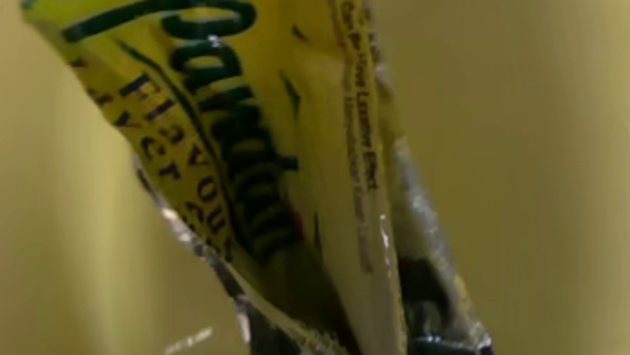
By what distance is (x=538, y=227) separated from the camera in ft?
0.32

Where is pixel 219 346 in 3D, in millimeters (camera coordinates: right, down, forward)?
(-17, 30, 106)

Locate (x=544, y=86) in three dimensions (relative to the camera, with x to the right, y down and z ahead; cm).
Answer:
(3.9, -1.6, 9.6)

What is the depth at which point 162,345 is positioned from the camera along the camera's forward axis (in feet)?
0.34

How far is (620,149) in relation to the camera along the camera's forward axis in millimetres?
93

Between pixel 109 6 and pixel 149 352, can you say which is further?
pixel 149 352

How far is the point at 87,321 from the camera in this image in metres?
0.10

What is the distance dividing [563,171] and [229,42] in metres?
0.06

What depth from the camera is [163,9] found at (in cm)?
8.5

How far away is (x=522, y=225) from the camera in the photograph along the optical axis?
0.10m

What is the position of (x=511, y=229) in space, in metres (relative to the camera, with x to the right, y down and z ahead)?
(0.034, 0.009, 0.098)

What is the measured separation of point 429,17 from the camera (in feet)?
0.33

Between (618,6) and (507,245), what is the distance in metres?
0.04

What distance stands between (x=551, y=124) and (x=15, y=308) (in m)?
0.09

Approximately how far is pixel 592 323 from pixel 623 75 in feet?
0.14

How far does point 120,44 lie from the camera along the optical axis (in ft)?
0.28

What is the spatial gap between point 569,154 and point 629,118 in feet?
0.04

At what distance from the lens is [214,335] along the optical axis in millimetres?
106
